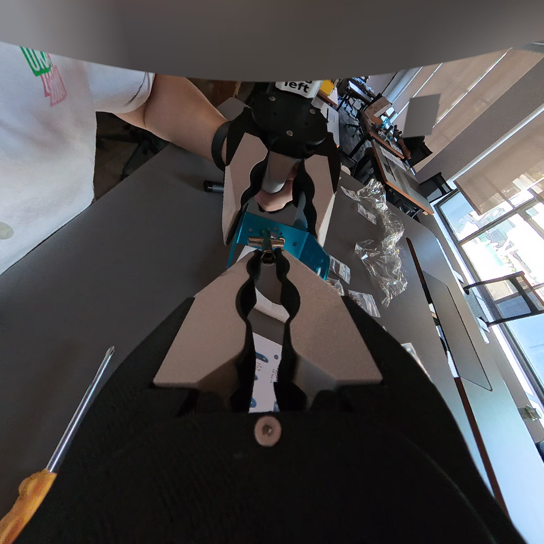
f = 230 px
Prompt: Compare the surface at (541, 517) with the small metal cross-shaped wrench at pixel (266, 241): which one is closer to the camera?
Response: Going with the small metal cross-shaped wrench at pixel (266, 241).

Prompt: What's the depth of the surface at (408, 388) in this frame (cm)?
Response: 6.2 centimetres.

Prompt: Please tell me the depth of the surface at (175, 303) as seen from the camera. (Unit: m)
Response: 0.230 metres or so.

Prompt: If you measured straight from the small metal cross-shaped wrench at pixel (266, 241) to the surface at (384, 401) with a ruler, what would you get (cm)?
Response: I'd say 11.3 centimetres.

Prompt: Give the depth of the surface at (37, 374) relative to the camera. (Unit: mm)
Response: I'd estimate 157 millimetres.

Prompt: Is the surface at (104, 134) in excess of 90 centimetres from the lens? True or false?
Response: True

